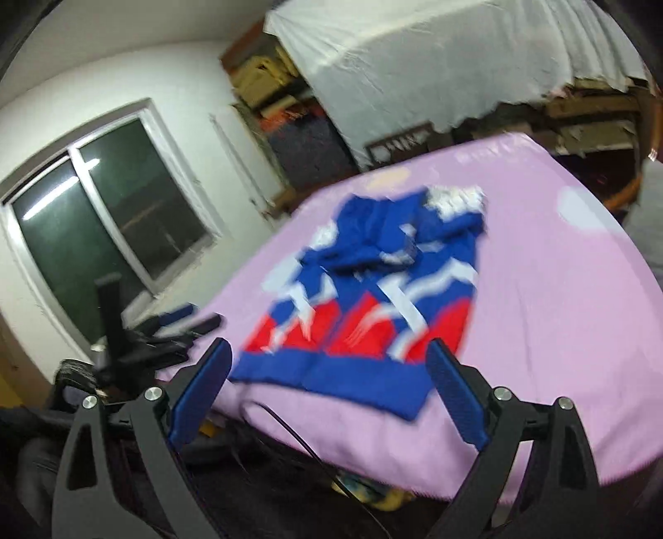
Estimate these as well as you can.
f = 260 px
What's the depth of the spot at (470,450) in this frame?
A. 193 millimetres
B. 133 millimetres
B.
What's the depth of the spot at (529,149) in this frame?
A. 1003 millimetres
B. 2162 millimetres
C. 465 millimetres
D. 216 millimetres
C.
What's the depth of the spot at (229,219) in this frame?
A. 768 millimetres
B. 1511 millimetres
B.
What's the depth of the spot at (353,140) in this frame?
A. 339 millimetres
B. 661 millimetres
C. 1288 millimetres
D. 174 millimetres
C.
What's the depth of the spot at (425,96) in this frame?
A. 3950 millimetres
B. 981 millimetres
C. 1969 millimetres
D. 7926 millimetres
B.
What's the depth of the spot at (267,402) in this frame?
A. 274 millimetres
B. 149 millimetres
A.
